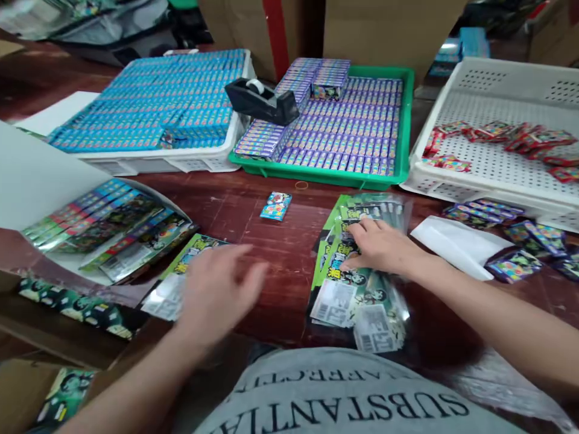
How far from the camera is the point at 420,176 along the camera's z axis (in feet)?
1.20

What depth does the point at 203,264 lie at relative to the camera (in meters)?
0.25

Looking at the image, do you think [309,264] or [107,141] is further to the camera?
[107,141]

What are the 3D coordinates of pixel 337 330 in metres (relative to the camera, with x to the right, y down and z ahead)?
(0.081, 0.251, 0.316)

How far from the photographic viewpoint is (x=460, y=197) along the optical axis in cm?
36.9

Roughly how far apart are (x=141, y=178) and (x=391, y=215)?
2.032ft

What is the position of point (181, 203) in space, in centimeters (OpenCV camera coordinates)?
(-25.2, -4.4, 47.8)

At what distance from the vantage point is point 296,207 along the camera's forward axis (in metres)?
0.44

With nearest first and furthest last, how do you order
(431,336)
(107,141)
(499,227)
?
(431,336)
(499,227)
(107,141)

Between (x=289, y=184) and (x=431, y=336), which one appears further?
(x=289, y=184)

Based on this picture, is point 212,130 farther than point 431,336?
Yes

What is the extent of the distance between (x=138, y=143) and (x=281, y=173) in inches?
12.52

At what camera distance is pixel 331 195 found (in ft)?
1.45

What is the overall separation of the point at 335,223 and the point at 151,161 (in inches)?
17.93

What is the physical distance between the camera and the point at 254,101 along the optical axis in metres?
0.40

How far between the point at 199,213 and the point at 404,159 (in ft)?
1.54

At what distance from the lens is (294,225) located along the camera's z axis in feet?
1.36

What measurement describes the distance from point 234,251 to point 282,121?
1.225ft

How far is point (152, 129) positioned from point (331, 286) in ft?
1.95

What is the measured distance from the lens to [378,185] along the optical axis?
15.55 inches

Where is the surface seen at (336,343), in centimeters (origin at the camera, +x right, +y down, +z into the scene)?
(7.8, 27.5, 31.2)

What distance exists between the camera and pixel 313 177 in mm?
415

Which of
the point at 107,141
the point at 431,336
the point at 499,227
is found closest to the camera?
the point at 431,336
